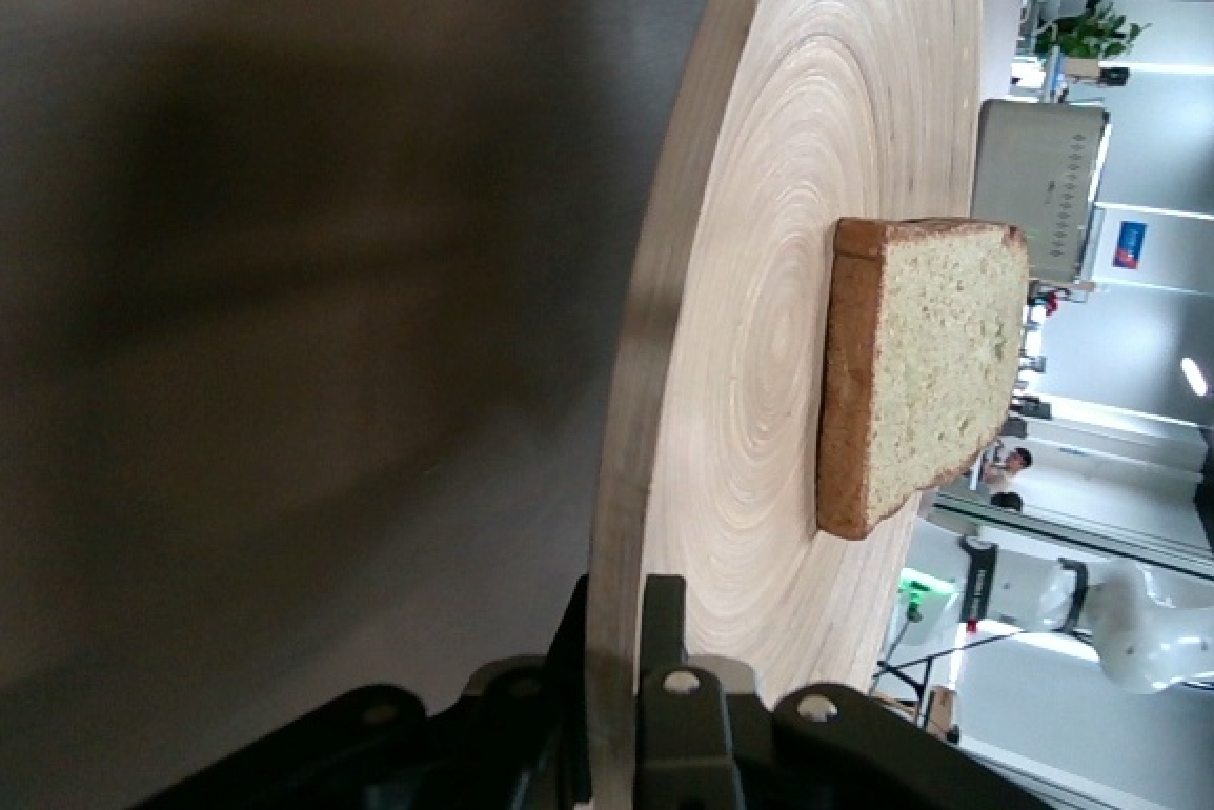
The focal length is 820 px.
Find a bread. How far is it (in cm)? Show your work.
Position in the image: (928, 293)
Edges: (914, 491), (933, 220)
Span in pixels = sqrt((933 - 914)^2 + (491 - 220)^2) = 272 px
Actual span: about 10.4 cm
Distance = focal length * actual span / span in pixels = 820 * 10.4 / 272 = 31.4 cm
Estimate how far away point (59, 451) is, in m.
0.11
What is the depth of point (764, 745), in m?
0.11
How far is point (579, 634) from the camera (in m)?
0.14
